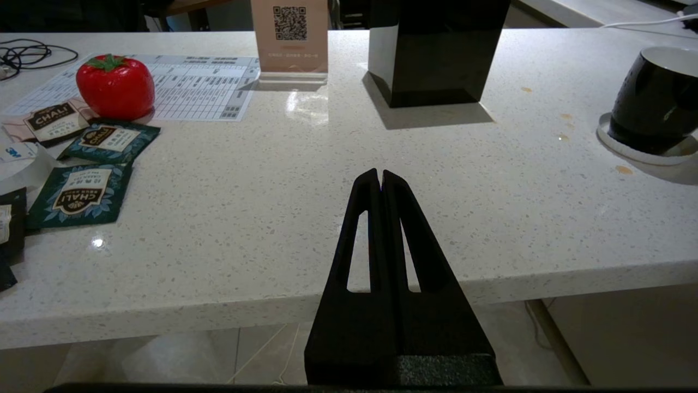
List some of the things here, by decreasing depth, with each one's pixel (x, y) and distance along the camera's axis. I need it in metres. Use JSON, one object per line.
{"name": "QR code sign", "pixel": [290, 22], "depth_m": 0.501}
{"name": "black box", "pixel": [421, 53], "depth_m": 0.440}
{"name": "white coaster", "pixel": [687, 148], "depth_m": 0.413}
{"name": "red tomato", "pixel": [115, 87], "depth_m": 0.407}
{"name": "green tea packet", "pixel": [104, 141], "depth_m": 0.394}
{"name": "black cup", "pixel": [655, 108], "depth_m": 0.377}
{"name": "green tea packet", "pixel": [77, 195], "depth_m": 0.337}

